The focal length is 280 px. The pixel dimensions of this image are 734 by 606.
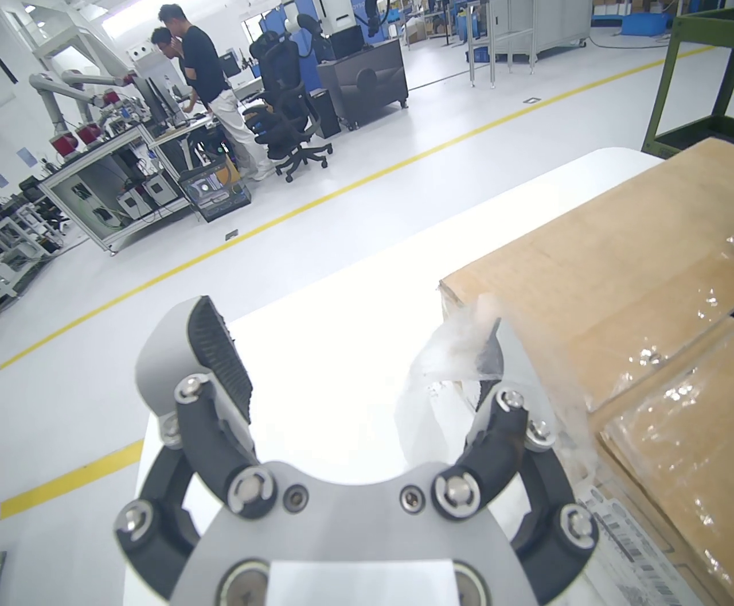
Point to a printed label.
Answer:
(625, 529)

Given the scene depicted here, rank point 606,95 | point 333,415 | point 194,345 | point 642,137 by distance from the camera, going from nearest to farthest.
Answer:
point 194,345 → point 333,415 → point 642,137 → point 606,95

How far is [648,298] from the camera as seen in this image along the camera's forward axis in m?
0.149

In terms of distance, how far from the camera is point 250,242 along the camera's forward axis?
80.68 inches

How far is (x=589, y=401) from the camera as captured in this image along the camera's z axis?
0.128 m

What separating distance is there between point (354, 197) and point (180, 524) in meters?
2.152

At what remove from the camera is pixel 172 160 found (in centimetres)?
253.2

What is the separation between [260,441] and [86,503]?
1344mm

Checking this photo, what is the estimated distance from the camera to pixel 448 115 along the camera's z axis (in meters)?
2.654

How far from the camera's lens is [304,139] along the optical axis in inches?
99.89

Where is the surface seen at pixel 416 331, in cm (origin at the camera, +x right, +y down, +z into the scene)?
(8.5, 3.6, 38.3)

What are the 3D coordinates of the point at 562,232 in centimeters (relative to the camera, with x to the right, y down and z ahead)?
(15.8, -5.6, 20.2)

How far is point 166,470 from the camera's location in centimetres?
7.4

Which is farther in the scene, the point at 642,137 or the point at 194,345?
the point at 642,137

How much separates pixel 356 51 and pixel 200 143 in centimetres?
199.4

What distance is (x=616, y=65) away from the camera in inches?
98.87

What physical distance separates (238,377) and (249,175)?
345.1 centimetres
